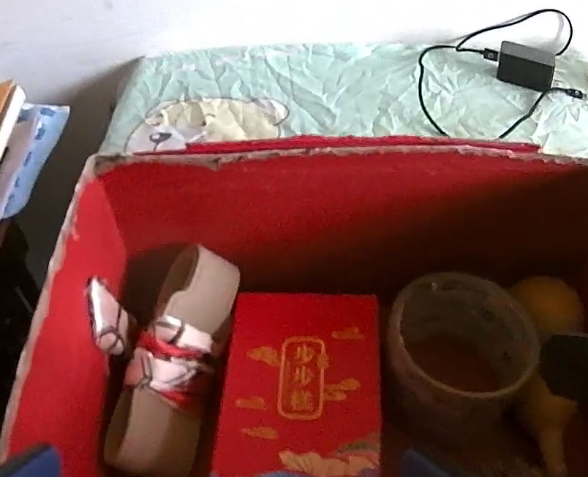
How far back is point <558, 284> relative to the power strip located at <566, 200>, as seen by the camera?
There isn't a power strip in this view.

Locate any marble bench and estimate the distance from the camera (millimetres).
I can't tell, because I don't see any marble bench.

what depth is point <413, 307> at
Its depth is about 294 mm.

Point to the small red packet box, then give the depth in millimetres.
<302, 402>, 256 mm

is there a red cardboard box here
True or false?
True.

